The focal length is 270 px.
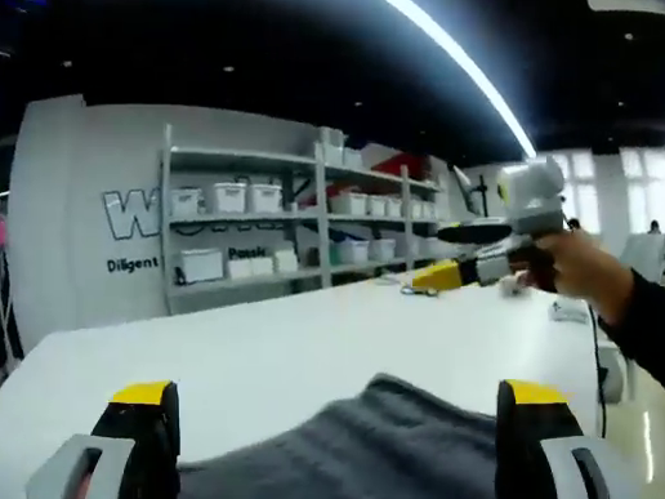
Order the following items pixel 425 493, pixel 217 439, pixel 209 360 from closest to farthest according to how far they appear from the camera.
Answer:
1. pixel 425 493
2. pixel 217 439
3. pixel 209 360

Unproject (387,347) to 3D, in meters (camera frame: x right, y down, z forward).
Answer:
(0.100, 0.177, 0.469)

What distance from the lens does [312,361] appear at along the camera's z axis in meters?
0.420

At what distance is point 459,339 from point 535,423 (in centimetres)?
47.3

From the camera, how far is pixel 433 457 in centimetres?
18.9

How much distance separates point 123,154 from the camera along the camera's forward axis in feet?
5.800

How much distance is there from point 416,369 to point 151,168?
2559 millimetres

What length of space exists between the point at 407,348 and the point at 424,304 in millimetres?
280

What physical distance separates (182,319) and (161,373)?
261 millimetres

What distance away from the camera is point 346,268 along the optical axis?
1334 mm

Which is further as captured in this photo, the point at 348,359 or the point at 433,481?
the point at 348,359

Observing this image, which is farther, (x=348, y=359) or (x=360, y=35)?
(x=360, y=35)

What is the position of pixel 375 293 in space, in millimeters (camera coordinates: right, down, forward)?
(135, 136, 844)

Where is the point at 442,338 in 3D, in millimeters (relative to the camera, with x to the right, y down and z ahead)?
(220, 175, 494)

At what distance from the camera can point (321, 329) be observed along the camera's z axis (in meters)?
0.561

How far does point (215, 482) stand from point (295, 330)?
0.395 meters

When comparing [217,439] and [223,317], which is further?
[223,317]

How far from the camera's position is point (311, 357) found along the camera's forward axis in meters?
0.434

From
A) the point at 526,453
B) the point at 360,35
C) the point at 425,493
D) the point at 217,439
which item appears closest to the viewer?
the point at 526,453

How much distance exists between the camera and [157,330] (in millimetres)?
498

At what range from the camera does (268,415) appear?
0.916ft

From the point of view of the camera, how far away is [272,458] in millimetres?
200

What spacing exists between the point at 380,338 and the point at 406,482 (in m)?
0.351
